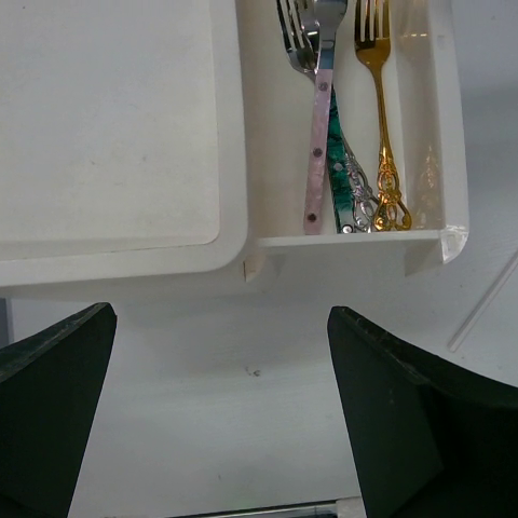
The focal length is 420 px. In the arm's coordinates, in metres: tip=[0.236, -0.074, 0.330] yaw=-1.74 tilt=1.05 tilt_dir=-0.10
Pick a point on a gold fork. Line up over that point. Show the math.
Gold fork: pixel (373, 45)
Spot straight below the gripper: (270, 327)
Gap right in the image ≈ 0.089 m
Gap up in the image ≈ 0.205 m
Image right, in the arm's axes = (cos(yaw), sin(yaw)) = (cos(-1.74), sin(-1.74)) = (-0.168, -0.986)
Image up, in the arm's axes = (-sin(yaw), cos(yaw)) = (0.986, -0.168)
Move = gap right × image right + gap up × image up = 0.089 × (-0.168, -0.986) + 0.205 × (0.986, -0.168) = (0.187, -0.122) m
Goal = tip + move = (0.236, -0.074) + (0.187, -0.122) = (0.423, -0.196) m
Distance to move = √(0.187² + (-0.122)²) = 0.223 m
Lined up to begin with (within 0.02 m)? 0.223 ≥ 0.02, so no
